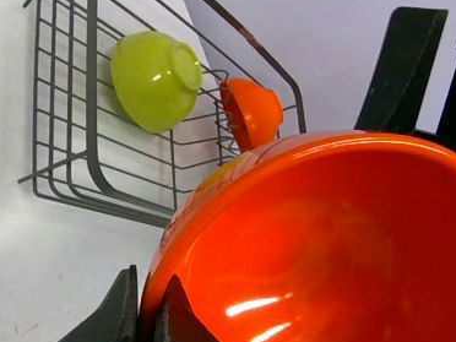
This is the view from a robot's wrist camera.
The lime green bowl width? Tell me briefly.
Answer:
Maybe 95 mm.
For the rack and the lime green bowl, which is farther from the camera? Tell me briefly.
Answer:
The lime green bowl.
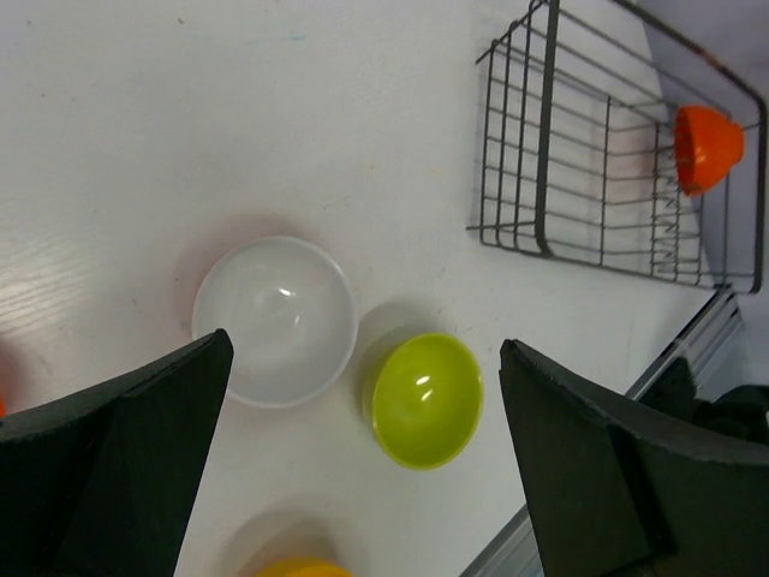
The green bowl at (x=425, y=403) width? Tell me briefly.
Answer:
Maybe 105 mm.
